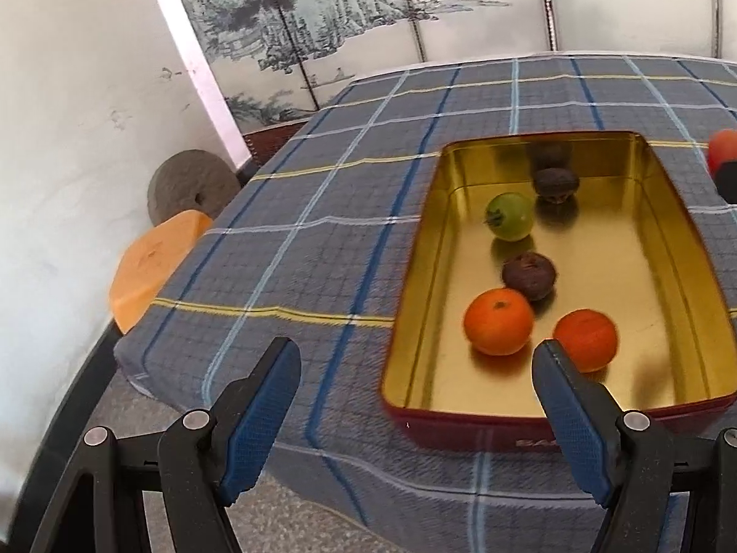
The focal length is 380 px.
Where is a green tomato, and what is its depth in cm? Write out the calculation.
Position in the image: (510, 212)
Endpoints: (509, 192), (509, 241)
Size in pixels = 241 − 192 = 49 px
Real size ≈ 3.5 cm
Distance from the camera = focal length × real size / size in pixels = 380 × 3.5 / 49 = 27.1 cm
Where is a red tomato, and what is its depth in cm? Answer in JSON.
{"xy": [729, 145], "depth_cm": 12.1}
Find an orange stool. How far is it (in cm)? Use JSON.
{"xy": [151, 259], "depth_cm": 72.6}
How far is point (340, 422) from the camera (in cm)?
20.1
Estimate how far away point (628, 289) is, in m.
0.22
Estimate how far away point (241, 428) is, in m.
0.07
